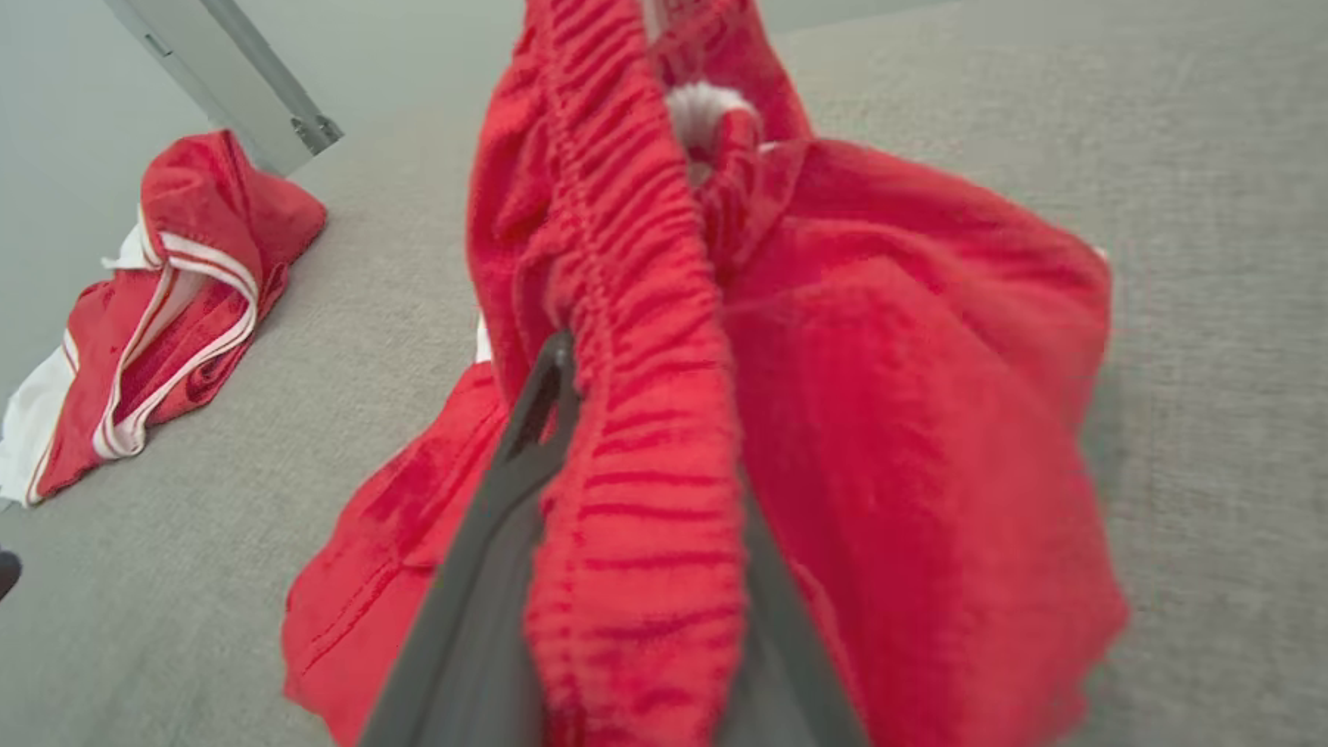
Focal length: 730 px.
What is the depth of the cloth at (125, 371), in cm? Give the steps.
Real size ≈ 20.8 cm
Endpoints: (47, 496), (254, 167)
Size in pixels = √((254 − 47)² + (496 − 167)²) = 389 px
Depth = focal length × real size ÷ size in pixels = 730 × 20.8 ÷ 389 = 39.0 cm
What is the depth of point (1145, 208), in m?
0.19
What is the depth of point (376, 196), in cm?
45.2
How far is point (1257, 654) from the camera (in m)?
0.12
